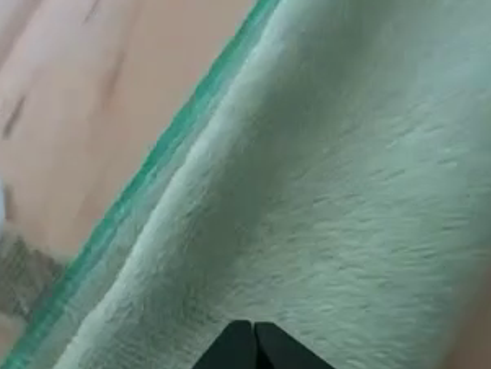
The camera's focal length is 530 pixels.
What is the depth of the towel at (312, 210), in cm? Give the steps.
Real span: about 9.2 cm
Edges: (174, 118), (462, 310)
Span in the image = sqrt((462 - 174)^2 + (310 - 118)^2) = 346 px
Distance from the camera = focal length * real span / span in the image = 530 * 9.2 / 346 = 14.1 cm
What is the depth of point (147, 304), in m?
0.130
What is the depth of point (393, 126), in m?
0.138
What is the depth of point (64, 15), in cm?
15.5
